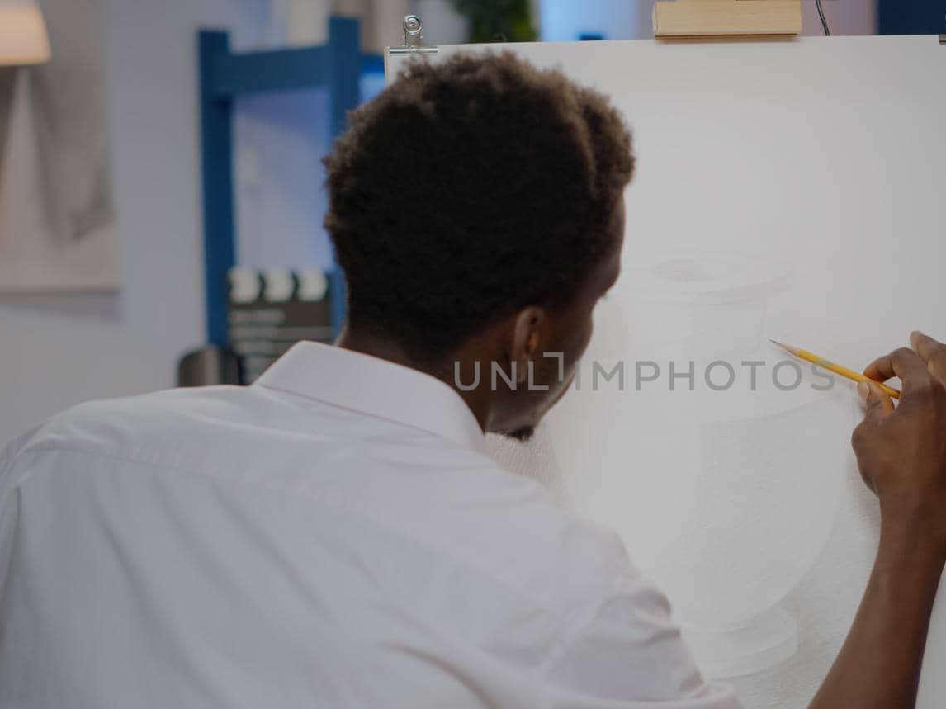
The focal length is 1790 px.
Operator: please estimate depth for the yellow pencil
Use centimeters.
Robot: 146 cm
